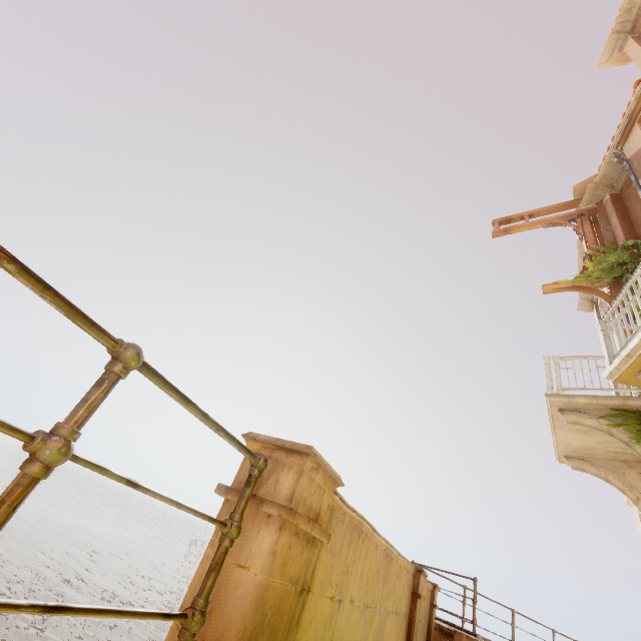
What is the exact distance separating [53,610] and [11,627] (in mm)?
31987

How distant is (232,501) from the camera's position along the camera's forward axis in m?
1.97

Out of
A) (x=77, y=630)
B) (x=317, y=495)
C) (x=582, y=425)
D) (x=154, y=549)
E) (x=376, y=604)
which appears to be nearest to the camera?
(x=317, y=495)

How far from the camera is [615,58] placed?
10781 mm

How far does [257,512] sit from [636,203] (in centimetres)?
1241

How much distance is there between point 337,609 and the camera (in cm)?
266

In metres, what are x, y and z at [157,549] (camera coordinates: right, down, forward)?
(-37.32, 52.48, 73.50)

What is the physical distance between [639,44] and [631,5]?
1649mm

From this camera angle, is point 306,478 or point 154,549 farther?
point 154,549

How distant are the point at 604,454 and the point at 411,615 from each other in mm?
6607

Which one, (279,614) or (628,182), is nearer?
(279,614)

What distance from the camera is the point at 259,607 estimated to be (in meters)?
1.60

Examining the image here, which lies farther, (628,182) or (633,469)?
(628,182)

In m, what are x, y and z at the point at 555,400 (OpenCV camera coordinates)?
(5.29, 1.79, 7.21)

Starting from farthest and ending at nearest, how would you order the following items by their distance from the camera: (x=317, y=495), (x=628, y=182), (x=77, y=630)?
(x=77, y=630) → (x=628, y=182) → (x=317, y=495)

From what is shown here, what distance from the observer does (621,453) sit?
7852 mm

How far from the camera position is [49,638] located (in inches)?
805

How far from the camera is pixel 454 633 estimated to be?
6344 millimetres

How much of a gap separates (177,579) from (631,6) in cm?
7448

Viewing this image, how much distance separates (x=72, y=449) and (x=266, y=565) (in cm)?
122

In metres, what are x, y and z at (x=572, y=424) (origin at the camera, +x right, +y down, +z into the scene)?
(5.53, 2.28, 7.04)

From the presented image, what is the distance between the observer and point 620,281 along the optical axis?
334 inches

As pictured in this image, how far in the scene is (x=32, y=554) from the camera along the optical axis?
113 feet
